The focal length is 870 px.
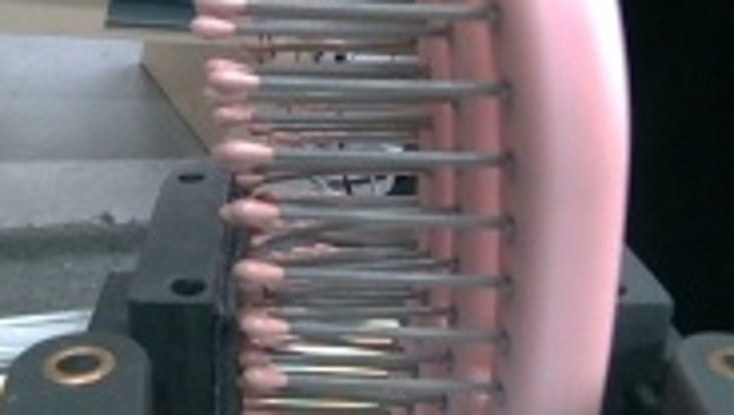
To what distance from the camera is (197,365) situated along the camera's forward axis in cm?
8.1

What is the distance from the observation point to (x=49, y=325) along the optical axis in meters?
1.267

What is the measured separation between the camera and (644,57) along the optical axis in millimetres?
1475

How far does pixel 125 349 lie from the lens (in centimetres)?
7.5

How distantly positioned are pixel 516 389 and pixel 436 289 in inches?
0.43

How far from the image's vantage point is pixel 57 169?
1.573 metres

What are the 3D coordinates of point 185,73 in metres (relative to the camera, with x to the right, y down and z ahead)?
(-0.403, -0.295, 1.873)

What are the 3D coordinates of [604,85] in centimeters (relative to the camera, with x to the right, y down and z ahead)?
(1.8, -1.0, 7.0)

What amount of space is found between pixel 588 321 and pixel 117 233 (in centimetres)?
149.6

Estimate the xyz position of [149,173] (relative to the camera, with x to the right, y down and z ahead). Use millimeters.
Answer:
(-431, -67, 1671)

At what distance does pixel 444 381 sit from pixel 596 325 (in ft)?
0.047

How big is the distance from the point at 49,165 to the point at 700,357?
1.623 metres

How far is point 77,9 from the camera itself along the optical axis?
4.330 feet

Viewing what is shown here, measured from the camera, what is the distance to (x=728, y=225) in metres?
1.396

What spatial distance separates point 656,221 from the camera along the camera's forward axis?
4.900 ft

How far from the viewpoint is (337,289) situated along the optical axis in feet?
0.274

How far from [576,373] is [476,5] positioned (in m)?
0.032
